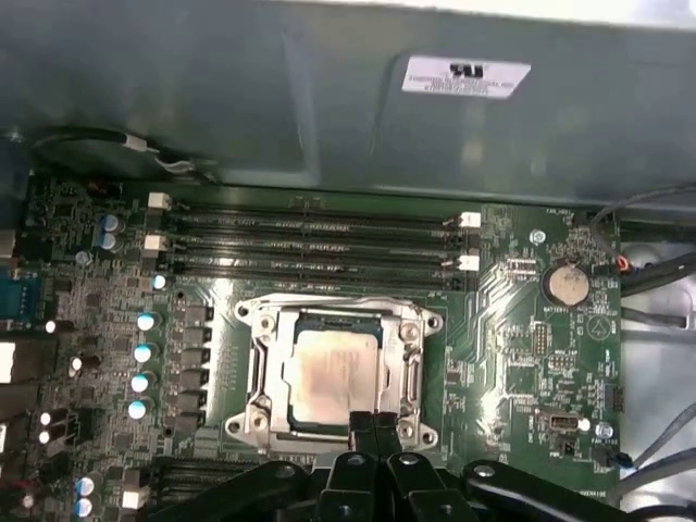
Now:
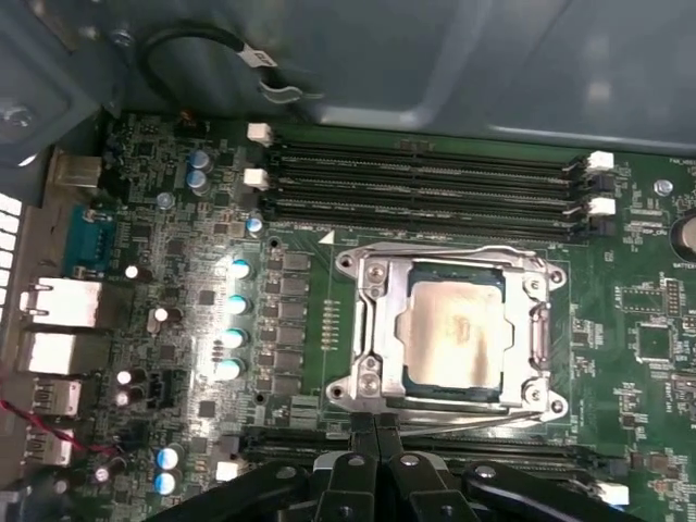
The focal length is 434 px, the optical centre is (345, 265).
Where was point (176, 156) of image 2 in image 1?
[93, 216]
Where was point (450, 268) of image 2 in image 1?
[334, 317]
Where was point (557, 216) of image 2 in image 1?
[436, 267]
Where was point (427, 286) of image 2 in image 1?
[312, 334]
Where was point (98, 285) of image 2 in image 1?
[14, 345]
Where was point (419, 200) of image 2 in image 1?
[309, 255]
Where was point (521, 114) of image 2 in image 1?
[396, 179]
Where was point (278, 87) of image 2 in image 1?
[172, 162]
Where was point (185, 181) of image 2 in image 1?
[100, 240]
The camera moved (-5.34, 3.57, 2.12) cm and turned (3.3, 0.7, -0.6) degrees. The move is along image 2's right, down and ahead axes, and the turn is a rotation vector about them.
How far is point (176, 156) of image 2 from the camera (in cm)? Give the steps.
Match in image 1: (93, 216)
Lens distortion: small
With the camera's turn undone = (93, 216) rotated by (-3.3, -0.7, 0.6) degrees = (88, 238)
Shift in x = 88 - 176 = -88 px
Pixels from centre = 88 - 345 = -257 px
Depth = (focal length × move right - pixels from centre × move ahead) / shift = (434 × (-5.34) - (-257) × 2.12) / (-88) = (-2317.56 - (-544.84)) / (-88) = -1772.72 / (-88) = 20.1 cm
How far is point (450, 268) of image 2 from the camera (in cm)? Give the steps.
Match in image 1: (334, 317)
Lens distortion: small
With the camera's turn undone = (334, 317) rotated by (-3.3, -0.7, 0.6) degrees = (328, 342)
Shift in x = 328 - 450 = -122 px
Pixels from centre = 328 - 345 = -17 px
Depth = (focal length × move right - pixels from centre × move ahead) / shift = (434 × (-5.34) - (-17) × 2.12) / (-122) = (-2317.56 - (-36.04)) / (-122) = -2281.52 / (-122) = 18.7 cm
